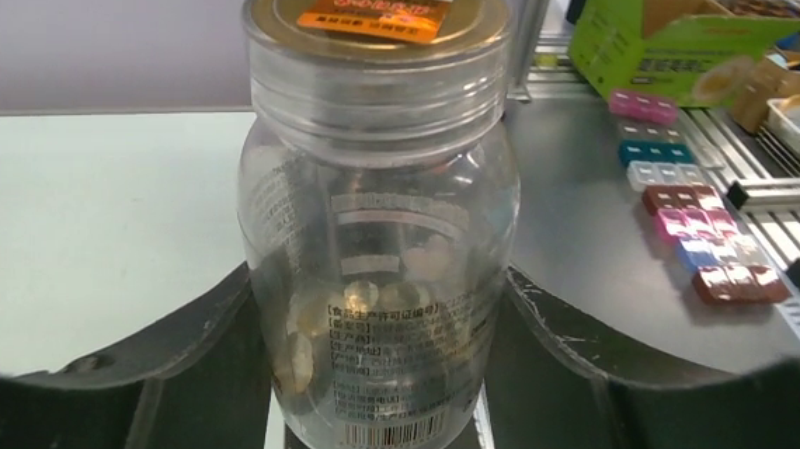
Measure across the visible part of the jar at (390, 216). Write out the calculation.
True size ≈ 4.9 cm
Opposite edges: (239, 216), (515, 216)
Apparent size = 515 - 239 = 276 px
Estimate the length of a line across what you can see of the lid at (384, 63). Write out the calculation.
True size ≈ 3.7 cm
Opposite edges: (250, 63), (507, 63)
Apparent size = 507 - 250 = 257 px
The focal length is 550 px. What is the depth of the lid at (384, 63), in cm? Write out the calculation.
Distance from the camera = focal length * true size / apparent size = 550 * 3.7 / 257 = 7.9 cm
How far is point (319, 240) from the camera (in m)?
0.086
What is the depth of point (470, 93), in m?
0.077
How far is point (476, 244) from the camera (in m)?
0.093
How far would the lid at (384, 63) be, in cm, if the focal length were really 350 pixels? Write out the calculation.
Distance from the camera = focal length * true size / apparent size = 350 * 3.7 / 257 = 5.0 cm
